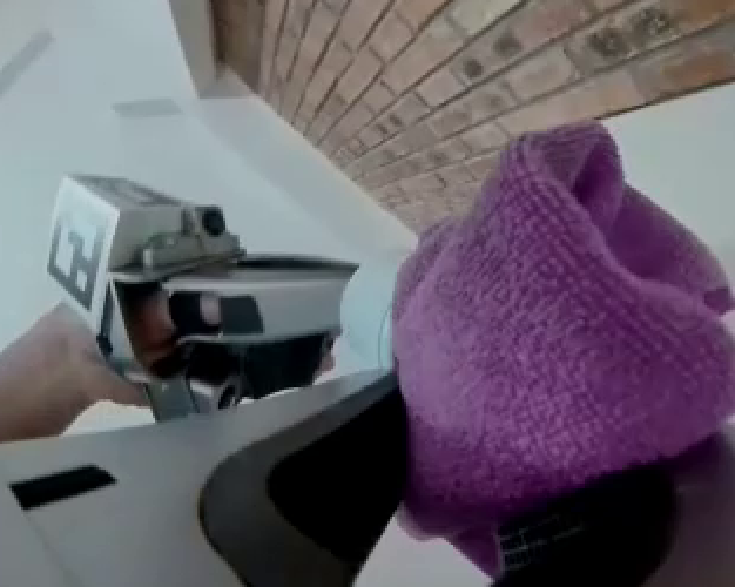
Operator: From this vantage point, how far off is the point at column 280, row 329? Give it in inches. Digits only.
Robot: 6.7
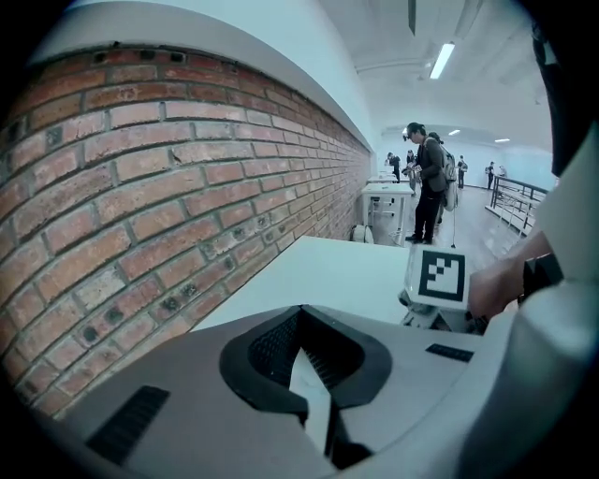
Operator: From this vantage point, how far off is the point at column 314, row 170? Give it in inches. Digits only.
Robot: 29.3
